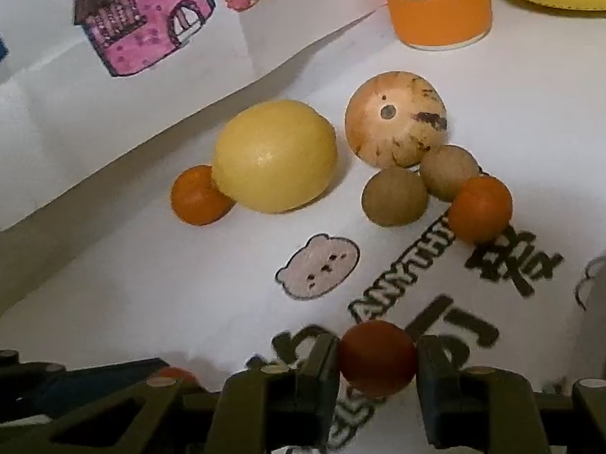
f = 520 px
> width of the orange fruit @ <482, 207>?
24 mm
